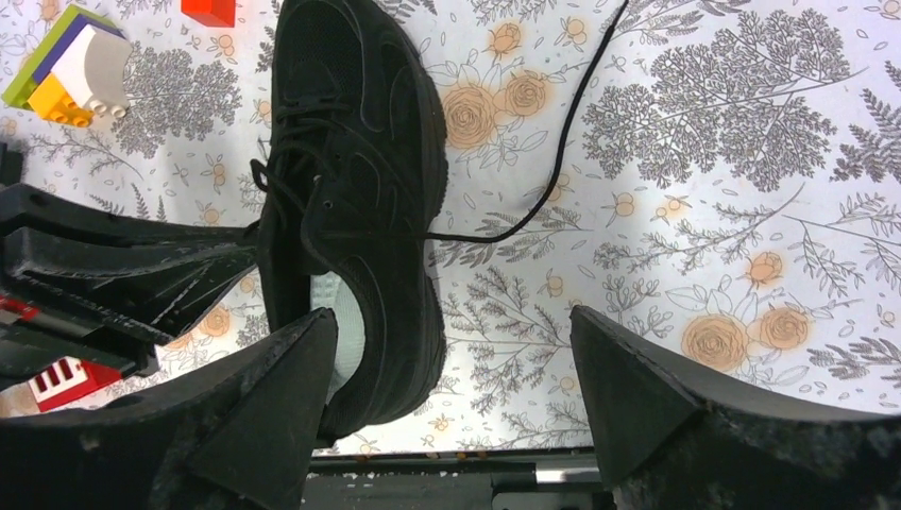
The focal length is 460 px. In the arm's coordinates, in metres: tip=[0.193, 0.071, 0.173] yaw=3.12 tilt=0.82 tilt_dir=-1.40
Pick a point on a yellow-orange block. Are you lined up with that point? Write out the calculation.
Yellow-orange block: pixel (51, 103)
Where the gripper would land, going straight down: (504, 268)
Offset right in the image ≈ -0.336 m
Offset up in the image ≈ 0.122 m
Image right, in the arm's axes = (cos(yaw), sin(yaw)) = (cos(3.12), sin(3.12)) = (-1.000, 0.022)
Image up, in the arm's axes = (-sin(yaw), cos(yaw)) = (-0.022, -1.000)
Move = offset right · image right + offset up · image up = -0.336 · (-1.000, 0.022) + 0.122 · (-0.022, -1.000) = (0.333, -0.129) m
Goal = tip + move = (0.193, 0.071) + (0.333, -0.129) = (0.526, -0.058) m
Distance to move = √(0.333² + (-0.129)²) = 0.357 m
Lined up (within 0.02 m)? 0.357 ≥ 0.02, so no
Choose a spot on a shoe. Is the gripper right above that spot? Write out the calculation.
Shoe: pixel (352, 177)
Where the gripper would land, going straight down: (504, 268)
Offset right in the image ≈ -0.073 m
Offset up in the image ≈ 0.055 m
Image right, in the arm's axes = (cos(yaw), sin(yaw)) = (cos(3.12), sin(3.12)) = (-1.000, 0.022)
Image up, in the arm's axes = (-sin(yaw), cos(yaw)) = (-0.022, -1.000)
Move = offset right · image right + offset up · image up = -0.073 · (-1.000, 0.022) + 0.055 · (-0.022, -1.000) = (0.072, -0.057) m
Goal = tip + move = (0.193, 0.071) + (0.072, -0.057) = (0.265, 0.014) m
Distance to move = √(0.072² + (-0.057)²) = 0.092 m
Lined up (within 0.02 m)? 0.092 ≥ 0.02, so no
